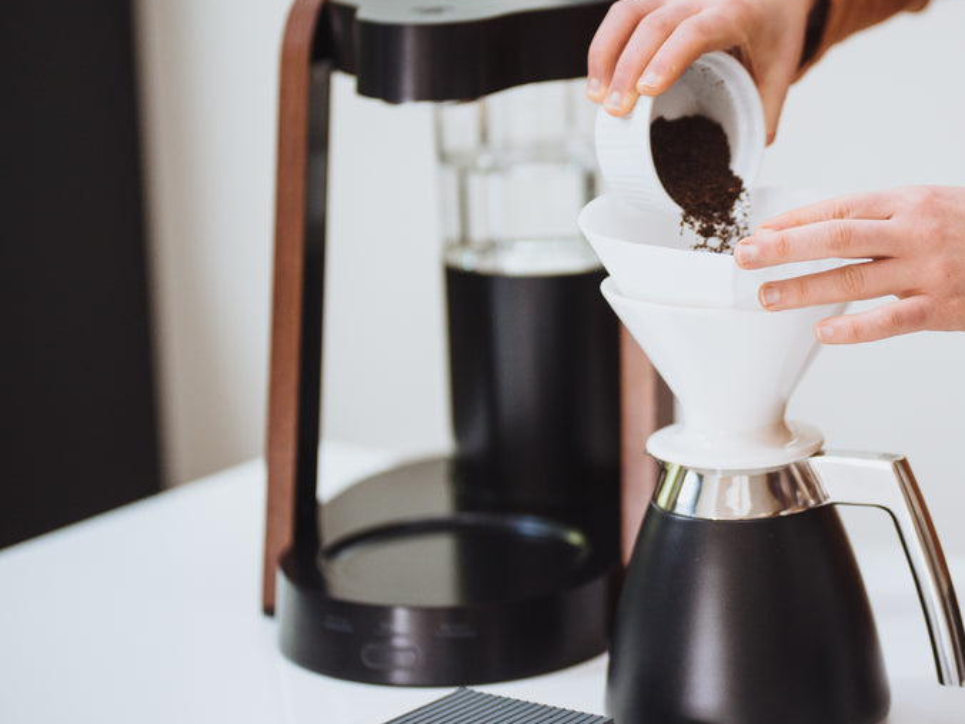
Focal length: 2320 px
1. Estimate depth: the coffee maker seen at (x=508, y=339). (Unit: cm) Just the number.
126.4
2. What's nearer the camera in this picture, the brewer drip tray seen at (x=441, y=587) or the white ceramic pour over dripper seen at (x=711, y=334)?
white ceramic pour over dripper
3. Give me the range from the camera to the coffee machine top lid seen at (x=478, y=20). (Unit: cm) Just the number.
114.0
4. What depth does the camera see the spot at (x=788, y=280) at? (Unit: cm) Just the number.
100.5
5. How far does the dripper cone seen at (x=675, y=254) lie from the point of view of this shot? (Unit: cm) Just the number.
99.9
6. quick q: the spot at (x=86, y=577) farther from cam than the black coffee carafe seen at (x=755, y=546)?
Yes
